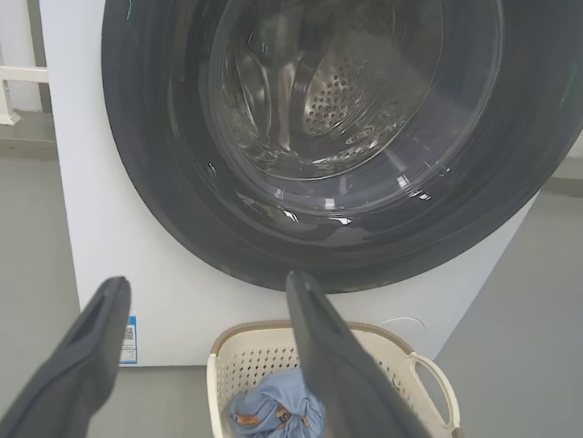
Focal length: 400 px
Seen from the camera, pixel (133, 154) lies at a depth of 357 millimetres.
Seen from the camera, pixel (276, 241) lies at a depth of 457 millimetres.
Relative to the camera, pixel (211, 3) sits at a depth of 327 millimetres.
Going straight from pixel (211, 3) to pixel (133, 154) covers 151 millimetres.
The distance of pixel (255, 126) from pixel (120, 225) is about 189 millimetres.
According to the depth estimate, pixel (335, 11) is 400 millimetres from the camera.
